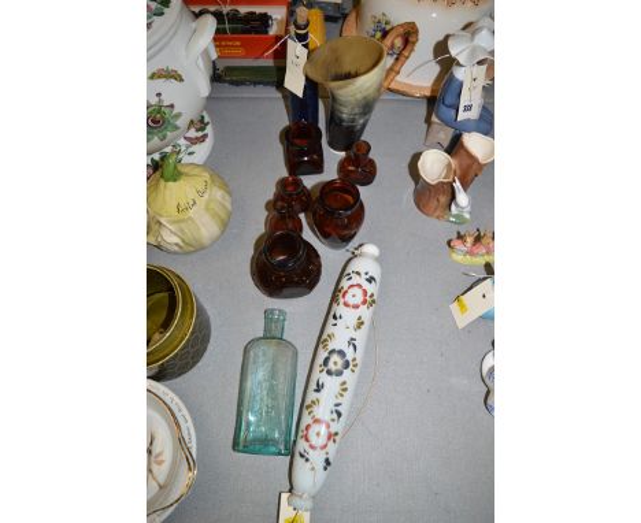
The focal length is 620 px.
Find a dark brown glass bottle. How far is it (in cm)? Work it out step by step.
Pixel: (286, 266)
Endpoints: (252, 277), (319, 256)
Span in the image = sqrt((319 - 252)^2 + (277 - 256)^2) = 70 px
Real span: about 8.9 cm
Depth = focal length * real span / span in the image = 620 * 8.9 / 70 = 78.8 cm
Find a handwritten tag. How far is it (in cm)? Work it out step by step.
Pixel: (295, 67)
Endpoints: (291, 39), (296, 95)
Span in the image = sqrt((296 - 291)^2 + (95 - 39)^2) = 56 px
Real span: about 7.5 cm
Depth = focal length * real span / span in the image = 620 * 7.5 / 56 = 83.0 cm
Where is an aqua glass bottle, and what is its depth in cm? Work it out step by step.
Pixel: (267, 392)
Endpoints: (260, 453), (275, 308)
Span in the image = sqrt((275 - 260)^2 + (453 - 308)^2) = 146 px
Real span: about 18.6 cm
Depth = focal length * real span / span in the image = 620 * 18.6 / 146 = 79.0 cm
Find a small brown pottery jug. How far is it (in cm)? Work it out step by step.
Pixel: (434, 184)
Endpoints: (433, 217), (436, 149)
Span in the image = sqrt((436 - 433)^2 + (217 - 149)^2) = 68 px
Real span: about 9.1 cm
Depth = focal length * real span / span in the image = 620 * 9.1 / 68 = 83.0 cm
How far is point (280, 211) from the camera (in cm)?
83.4
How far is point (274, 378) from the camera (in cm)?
79.5
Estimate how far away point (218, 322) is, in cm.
84.1
